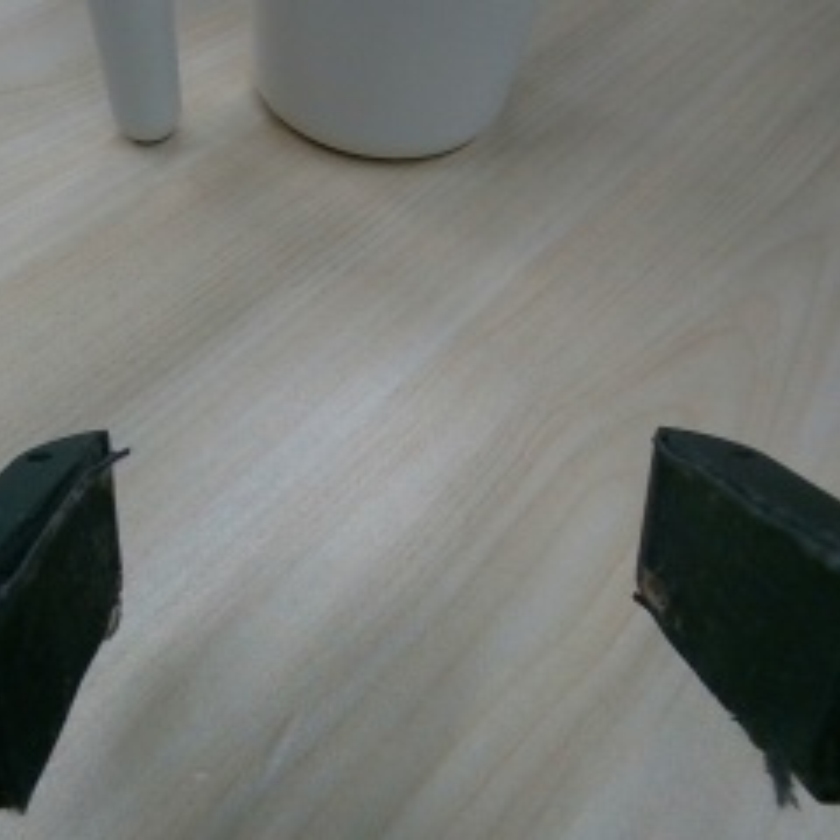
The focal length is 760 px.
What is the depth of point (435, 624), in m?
0.130
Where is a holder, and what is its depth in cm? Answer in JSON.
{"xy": [138, 64], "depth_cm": 17.4}
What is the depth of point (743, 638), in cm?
7.8
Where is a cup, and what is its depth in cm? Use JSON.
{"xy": [393, 68], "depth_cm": 17.7}
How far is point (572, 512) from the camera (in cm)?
14.4
